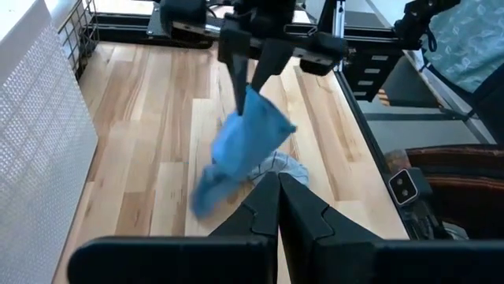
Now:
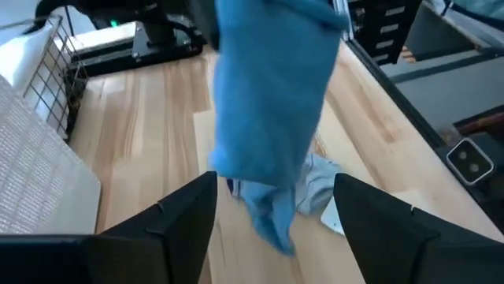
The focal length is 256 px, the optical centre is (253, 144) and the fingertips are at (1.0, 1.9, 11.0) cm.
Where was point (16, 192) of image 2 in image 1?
[46, 123]
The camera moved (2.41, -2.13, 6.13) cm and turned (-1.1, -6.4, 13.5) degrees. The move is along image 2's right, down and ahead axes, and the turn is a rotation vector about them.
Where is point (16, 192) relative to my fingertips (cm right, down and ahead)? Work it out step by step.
Same point in image 1: (46, 123)
Lens distortion: small
Without the rotation = (46, 123) rotated by (1.1, 6.4, -13.5) degrees = (90, 162)
Parallax in x = 90 - 16 = 74 px
Pixels from centre = 90 - 253 = -163 px
Depth = (focal length * move right - pixels from centre * move ahead) / parallax = (256 * 2.41 - (-163) * 6.13) / 74 = (616.96 - (-999.19)) / 74 = 1616.15 / 74 = 21.8 cm
Right of the camera ≈ -20.4 cm
Down from the camera ≈ 4.2 cm
From the fingertips = (right, down, depth) - fingertips = (-20.4, 4.2, 21.8) - (1.0, 1.9, 11.0) = (-21.4, 2.3, 10.8) cm
Between the fingers? no
